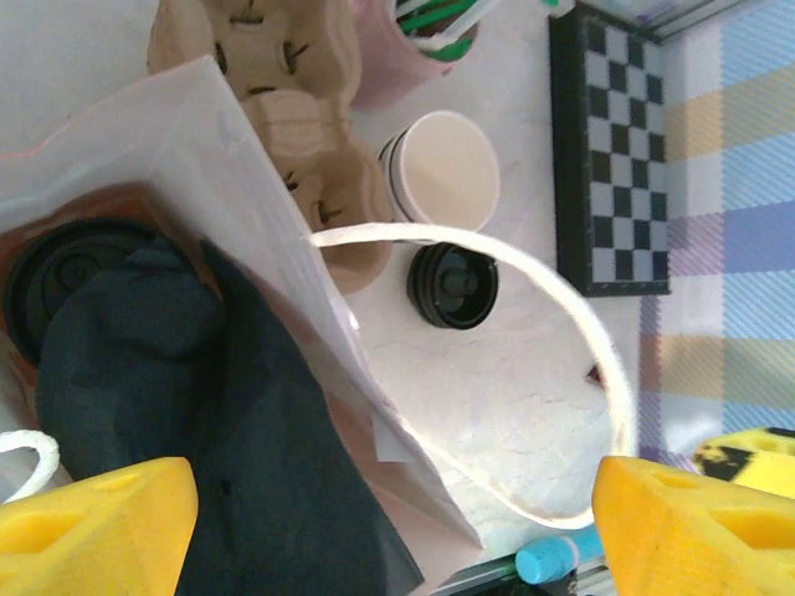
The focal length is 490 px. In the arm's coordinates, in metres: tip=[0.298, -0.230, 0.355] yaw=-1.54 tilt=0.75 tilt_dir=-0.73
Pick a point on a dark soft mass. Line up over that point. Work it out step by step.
Dark soft mass: pixel (186, 409)
Where the gripper would land: (197, 391)
Error right in the picture ≈ -0.005 m
Error up in the picture ≈ -0.009 m
Picture right, in the arm's axes = (cos(yaw), sin(yaw)) = (cos(-1.54), sin(-1.54)) = (0.031, -1.000)
Picture up, in the arm's axes = (-sin(yaw), cos(yaw)) = (1.000, 0.031)
Move = error right * picture right + error up * picture up = -0.005 * (0.031, -1.000) + (-0.009) * (1.000, 0.031) = (-0.009, 0.005) m
Target = tip + move = (0.298, -0.230) + (-0.009, 0.005) = (0.289, -0.225) m
Distance to move = sqrt((-0.009)^2 + 0.005^2) = 0.010 m
Already lined up (within 0.02 m)? 0.010 < 0.02, so yes
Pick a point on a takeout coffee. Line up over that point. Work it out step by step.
Takeout coffee: pixel (70, 279)
Where the gripper would land: (197, 391)
Error right in the picture ≈ -0.056 m
Error up in the picture ≈ 0.055 m
Picture right, in the arm's axes = (cos(yaw), sin(yaw)) = (cos(-1.54), sin(-1.54)) = (0.031, -1.000)
Picture up, in the arm's axes = (-sin(yaw), cos(yaw)) = (1.000, 0.031)
Move = error right * picture right + error up * picture up = -0.056 * (0.031, -1.000) + 0.055 * (1.000, 0.031) = (0.053, 0.058) m
Target = tip + move = (0.298, -0.230) + (0.053, 0.058) = (0.351, -0.172) m
Distance to move = sqrt(0.053^2 + 0.058^2) = 0.079 m
Already lined up (within 0.02 m)? 0.079 >= 0.02, so no
